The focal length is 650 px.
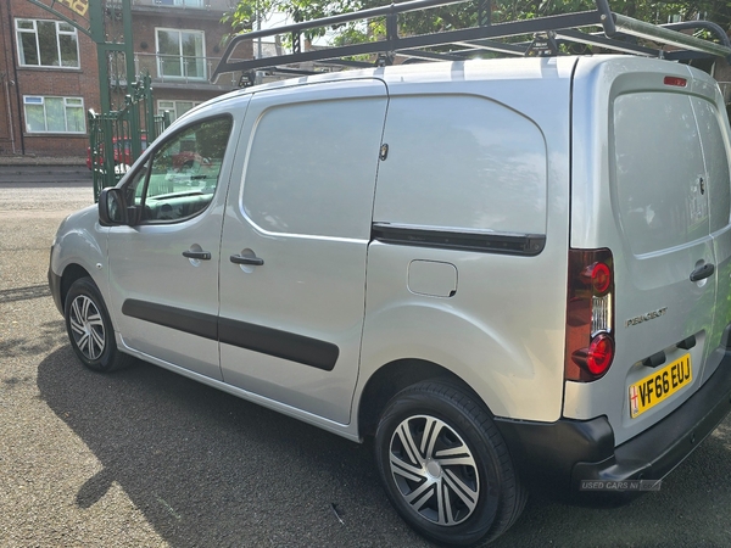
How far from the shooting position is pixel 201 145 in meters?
3.81

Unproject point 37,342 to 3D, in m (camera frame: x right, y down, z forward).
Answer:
(-2.77, 0.58, 5.47)

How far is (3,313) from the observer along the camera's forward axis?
627 centimetres

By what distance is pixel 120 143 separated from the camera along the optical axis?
977 centimetres

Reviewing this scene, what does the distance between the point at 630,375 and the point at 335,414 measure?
4.46 ft

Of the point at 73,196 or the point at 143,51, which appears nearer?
the point at 73,196

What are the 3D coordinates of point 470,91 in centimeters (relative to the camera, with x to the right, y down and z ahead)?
(41, -71, 254)

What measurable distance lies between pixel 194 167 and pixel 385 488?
7.11 ft

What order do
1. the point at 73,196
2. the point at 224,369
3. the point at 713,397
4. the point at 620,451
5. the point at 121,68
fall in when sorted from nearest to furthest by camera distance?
the point at 620,451 → the point at 713,397 → the point at 224,369 → the point at 73,196 → the point at 121,68

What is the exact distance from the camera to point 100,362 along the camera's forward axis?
4.64 metres

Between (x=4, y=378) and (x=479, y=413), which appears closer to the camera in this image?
(x=479, y=413)

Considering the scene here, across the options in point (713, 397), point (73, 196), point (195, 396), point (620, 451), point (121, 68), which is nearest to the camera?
point (620, 451)

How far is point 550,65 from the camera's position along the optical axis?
2391 mm

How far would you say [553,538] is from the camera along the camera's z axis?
2.83 m

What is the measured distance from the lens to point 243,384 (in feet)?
11.7

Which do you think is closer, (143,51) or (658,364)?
(658,364)

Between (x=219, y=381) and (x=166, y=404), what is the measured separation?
762mm

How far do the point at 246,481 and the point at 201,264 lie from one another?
1.19 m

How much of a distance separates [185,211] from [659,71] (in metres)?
2.56

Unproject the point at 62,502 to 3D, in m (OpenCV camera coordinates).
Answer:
(-1.45, 1.10, 3.11)

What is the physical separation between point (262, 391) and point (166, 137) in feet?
5.64

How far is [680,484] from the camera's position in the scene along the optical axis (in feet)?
10.7

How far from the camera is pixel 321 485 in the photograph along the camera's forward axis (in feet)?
10.8
